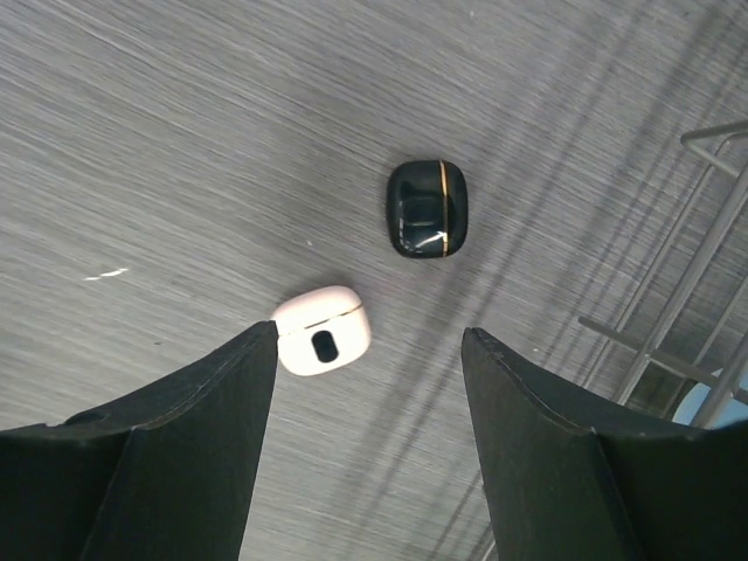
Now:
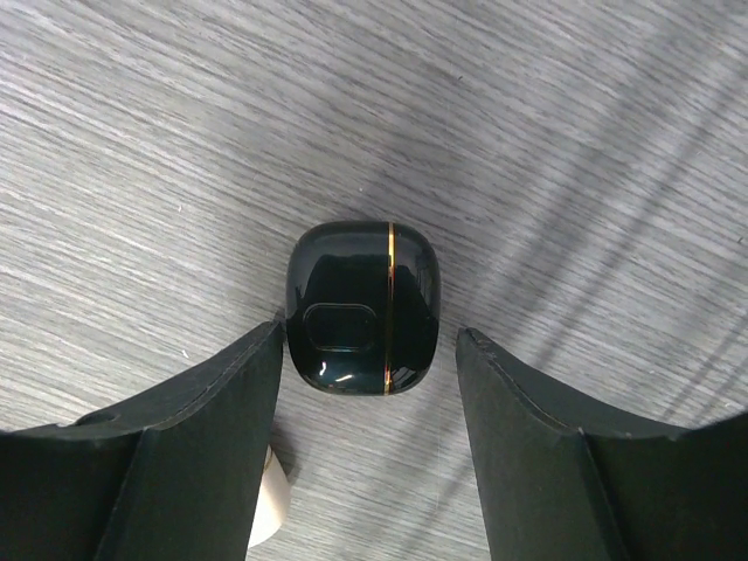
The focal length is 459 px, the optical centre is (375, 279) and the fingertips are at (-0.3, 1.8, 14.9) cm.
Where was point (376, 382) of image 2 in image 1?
[438, 247]
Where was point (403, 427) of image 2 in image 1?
[436, 292]
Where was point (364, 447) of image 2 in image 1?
[413, 306]
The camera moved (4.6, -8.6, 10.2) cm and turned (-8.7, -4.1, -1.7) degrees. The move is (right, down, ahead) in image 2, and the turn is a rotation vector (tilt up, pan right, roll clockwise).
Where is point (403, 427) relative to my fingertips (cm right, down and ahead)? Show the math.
In image 1: (436, 292)
Lens distortion: small
With the camera's turn undone = (436, 292) rotated by (8.7, 4.1, 1.7) degrees = (471, 224)
Disparity in y = 224 - 427 = -203 px
Pixels from centre = 224 - 279 = -55 px
Depth = (focal length * move down - pixels from centre * move ahead) / disparity = (459 * (-8.6) - (-55) * 10.2) / (-203) = (-3947.4 - (-561)) / (-203) = -3386.4 / (-203) = 16.7 cm
Right of the camera = (x - centre x) * depth / focal length = (403 - 375) * 16.7 / 459 = 1.0 cm
Down from the camera = (y - centre y) * depth / focal length = (427 - 279) * 16.7 / 459 = 5.4 cm
Offset = (right, down, depth) - fingertips = (1.0, 5.4, 16.7) - (-0.3, 1.8, 14.9) = (1.3, 3.6, 1.8) cm
Would closing now pinch that exact spot? no
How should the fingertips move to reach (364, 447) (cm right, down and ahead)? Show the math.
In image 1: (413, 306)
Lens distortion: small
With the camera's turn undone = (413, 306) rotated by (8.7, 4.1, 1.7) degrees = (447, 238)
Disparity in y = 238 - 447 = -209 px
Pixels from centre = 238 - 279 = -41 px
Depth = (focal length * move down - pixels from centre * move ahead) / disparity = (459 * (-8.6) - (-41) * 10.2) / (-209) = (-3947.4 - (-418.2)) / (-209) = -3529.2 / (-209) = 16.9 cm
Right of the camera = (x - centre x) * depth / focal length = (364 - 375) * 16.9 / 459 = -0.4 cm
Down from the camera = (y - centre y) * depth / focal length = (447 - 279) * 16.9 / 459 = 6.2 cm
Offset = (right, down, depth) - fingertips = (-0.4, 6.2, 16.9) - (-0.3, 1.8, 14.9) = (-0.1, 4.4, 2.0) cm
Would closing now pinch that exact spot? no
